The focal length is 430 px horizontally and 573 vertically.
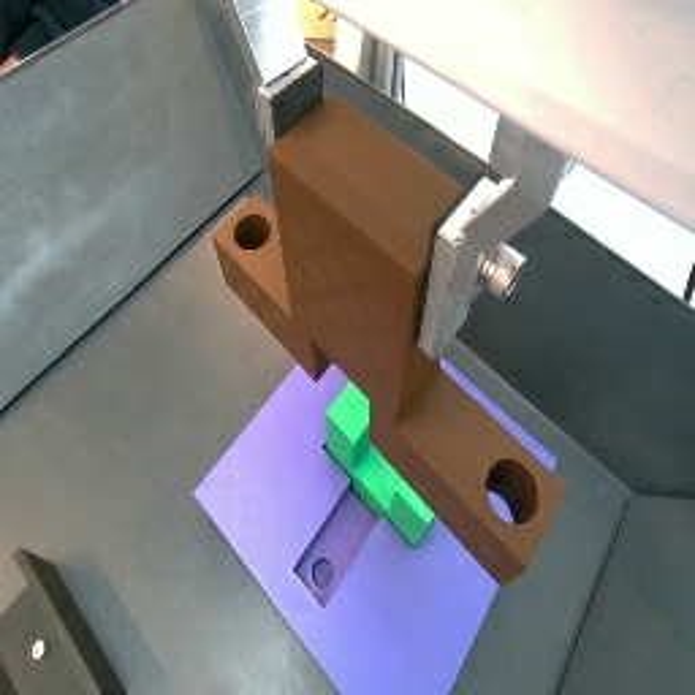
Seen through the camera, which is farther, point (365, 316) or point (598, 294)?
point (598, 294)

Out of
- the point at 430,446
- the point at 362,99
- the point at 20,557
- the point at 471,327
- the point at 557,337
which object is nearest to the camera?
the point at 430,446

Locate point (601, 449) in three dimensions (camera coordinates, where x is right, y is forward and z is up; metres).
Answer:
(0.265, 0.426, -0.078)

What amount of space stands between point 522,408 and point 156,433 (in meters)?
0.39

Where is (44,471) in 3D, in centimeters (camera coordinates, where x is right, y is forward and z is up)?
(-29.9, 42.4, -9.4)

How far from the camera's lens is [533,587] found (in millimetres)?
386

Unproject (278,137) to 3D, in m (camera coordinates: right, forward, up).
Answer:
(-0.020, 0.138, 0.051)

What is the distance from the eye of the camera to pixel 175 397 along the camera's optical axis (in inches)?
18.08

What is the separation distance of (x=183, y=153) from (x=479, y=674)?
536 millimetres

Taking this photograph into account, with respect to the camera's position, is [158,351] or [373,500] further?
[158,351]

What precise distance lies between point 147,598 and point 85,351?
22.8cm

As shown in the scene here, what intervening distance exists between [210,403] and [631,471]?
1.414 feet

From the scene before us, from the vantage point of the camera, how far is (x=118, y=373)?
18.50 inches

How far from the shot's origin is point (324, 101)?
0.14 metres

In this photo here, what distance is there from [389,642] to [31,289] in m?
0.45

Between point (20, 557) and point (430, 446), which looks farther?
point (20, 557)

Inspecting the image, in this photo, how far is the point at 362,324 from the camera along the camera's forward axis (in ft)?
0.48

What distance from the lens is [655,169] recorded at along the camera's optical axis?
6.1 cm

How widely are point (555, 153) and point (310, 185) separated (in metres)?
0.07

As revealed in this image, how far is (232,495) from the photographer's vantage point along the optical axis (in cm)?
36.4

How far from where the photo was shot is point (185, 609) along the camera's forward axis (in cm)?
37.6

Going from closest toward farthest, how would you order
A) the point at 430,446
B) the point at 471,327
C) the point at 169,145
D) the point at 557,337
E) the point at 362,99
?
the point at 430,446 → the point at 557,337 → the point at 362,99 → the point at 471,327 → the point at 169,145

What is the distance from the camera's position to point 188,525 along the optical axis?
0.41 m
